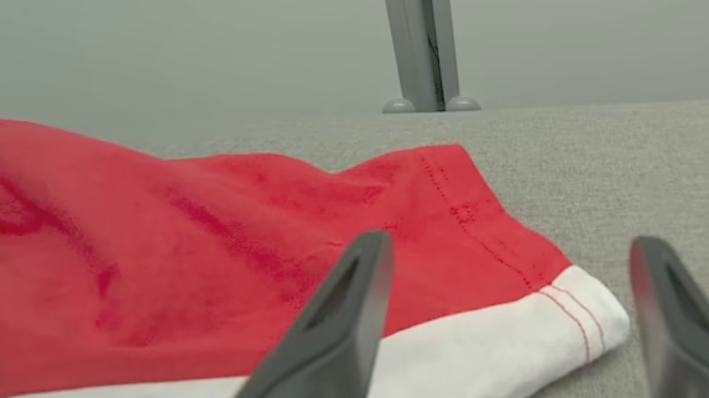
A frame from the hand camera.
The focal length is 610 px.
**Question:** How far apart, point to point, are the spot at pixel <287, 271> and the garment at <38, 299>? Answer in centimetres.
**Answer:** The distance is about 6.9 cm.

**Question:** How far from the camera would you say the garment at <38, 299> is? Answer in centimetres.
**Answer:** Around 20.1 cm.

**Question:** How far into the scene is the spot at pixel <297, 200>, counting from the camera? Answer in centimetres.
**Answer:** Depth: 24.0 cm.

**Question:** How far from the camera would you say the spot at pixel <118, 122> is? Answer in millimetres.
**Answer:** Close to 785 mm.

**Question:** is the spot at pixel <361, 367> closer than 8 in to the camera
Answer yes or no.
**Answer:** yes

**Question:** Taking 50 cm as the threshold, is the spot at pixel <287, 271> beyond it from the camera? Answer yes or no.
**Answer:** no

